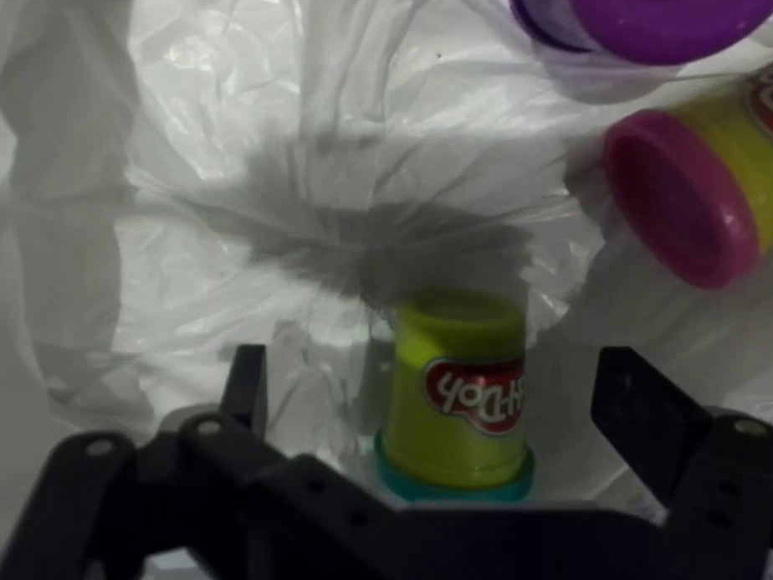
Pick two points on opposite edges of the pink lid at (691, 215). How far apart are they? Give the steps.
Real size: about 4.6 cm
Edge pixels: (625, 119), (734, 277)
Apparent size = sqrt((734 - 625)^2 + (277 - 119)^2) = 192 px
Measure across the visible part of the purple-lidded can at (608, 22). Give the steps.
Real size: about 5.6 cm
Edge pixels: (517, 22), (764, 22)
Apparent size = 764 - 517 = 247 px
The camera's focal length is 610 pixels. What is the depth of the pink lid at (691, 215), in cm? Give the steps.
Depth = focal length * real size / apparent size = 610 * 4.6 / 192 = 14.6 cm
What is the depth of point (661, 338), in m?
0.193
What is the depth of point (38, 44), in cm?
17.2
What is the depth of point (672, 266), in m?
0.164
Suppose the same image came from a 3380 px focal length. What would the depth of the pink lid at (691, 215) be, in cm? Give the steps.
Depth = focal length * real size / apparent size = 3380 * 4.6 / 192 = 81.0 cm
